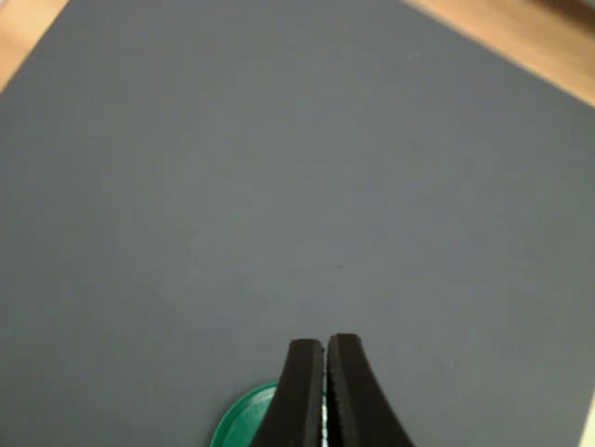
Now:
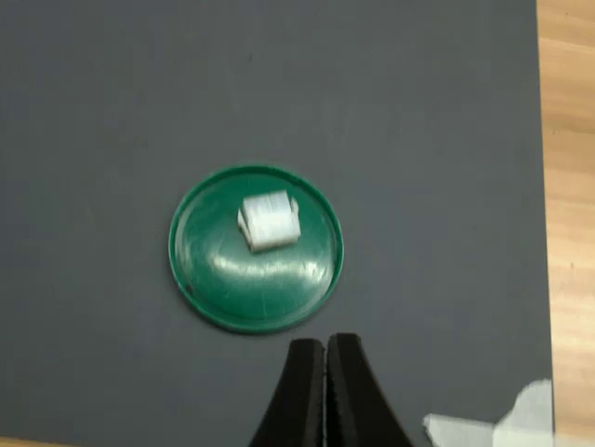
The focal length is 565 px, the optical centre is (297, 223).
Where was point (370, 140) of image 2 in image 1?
[426, 379]
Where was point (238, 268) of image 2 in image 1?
out of view
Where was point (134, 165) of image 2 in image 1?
[203, 342]
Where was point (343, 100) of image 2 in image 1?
[413, 329]
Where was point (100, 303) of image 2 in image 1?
out of view
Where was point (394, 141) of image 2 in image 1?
[447, 387]
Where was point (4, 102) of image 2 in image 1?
[107, 244]
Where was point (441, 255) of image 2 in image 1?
out of view
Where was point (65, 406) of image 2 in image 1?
out of view
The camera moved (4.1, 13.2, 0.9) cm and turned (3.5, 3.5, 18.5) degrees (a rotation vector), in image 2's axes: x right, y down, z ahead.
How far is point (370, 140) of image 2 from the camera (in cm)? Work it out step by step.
Same point in image 1: (426, 379)
Lens distortion: small
Corrected for the turn = (426, 379) rotated by (-3.5, -3.5, -18.5) degrees = (441, 370)
Disparity in y = 370 - 140 = 230 px
Pixels from centre = 370 - 223 = 147 px
Depth = (focal length * move down - pixels from centre * move ahead) / disparity = (565 * 13.2 - 147 * 0.9) / 230 = (7458 - 132.3) / 230 = 7325.7 / 230 = 31.9 cm
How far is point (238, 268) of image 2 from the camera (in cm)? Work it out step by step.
Same point in image 1: out of view, so can't triangulate
Estimated depth: about 28.4 cm
